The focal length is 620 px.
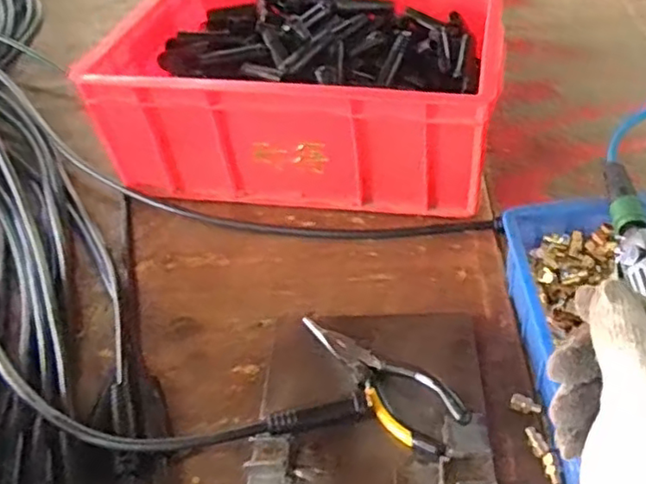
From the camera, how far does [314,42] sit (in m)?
0.694

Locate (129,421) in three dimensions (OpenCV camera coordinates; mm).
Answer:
(-140, 136, 494)

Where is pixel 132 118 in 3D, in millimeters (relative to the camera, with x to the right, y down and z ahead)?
(-181, -121, 664)

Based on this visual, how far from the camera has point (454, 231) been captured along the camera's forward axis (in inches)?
25.19

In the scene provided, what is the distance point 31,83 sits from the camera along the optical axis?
965 millimetres

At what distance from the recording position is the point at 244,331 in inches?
22.61

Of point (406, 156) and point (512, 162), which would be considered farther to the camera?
point (512, 162)

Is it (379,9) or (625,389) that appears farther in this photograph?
(379,9)

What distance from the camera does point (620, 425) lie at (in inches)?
9.60

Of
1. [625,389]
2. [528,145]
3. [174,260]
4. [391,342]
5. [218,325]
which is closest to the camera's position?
[625,389]

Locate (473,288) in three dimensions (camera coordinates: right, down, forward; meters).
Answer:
(0.148, 0.045, 0.584)

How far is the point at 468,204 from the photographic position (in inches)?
25.10

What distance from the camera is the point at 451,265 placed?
607 millimetres

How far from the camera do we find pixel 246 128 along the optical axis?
63.8 cm

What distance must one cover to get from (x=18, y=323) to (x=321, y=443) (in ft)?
1.001

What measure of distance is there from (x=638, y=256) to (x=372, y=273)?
0.253 metres

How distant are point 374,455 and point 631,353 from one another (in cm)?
24.7

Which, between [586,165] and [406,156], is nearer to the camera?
[406,156]

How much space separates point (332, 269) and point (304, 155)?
11.9 centimetres

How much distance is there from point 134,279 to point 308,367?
0.731ft

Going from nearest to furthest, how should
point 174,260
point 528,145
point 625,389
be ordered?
1. point 625,389
2. point 174,260
3. point 528,145

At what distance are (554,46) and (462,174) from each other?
0.444 m

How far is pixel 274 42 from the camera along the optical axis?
2.444 feet
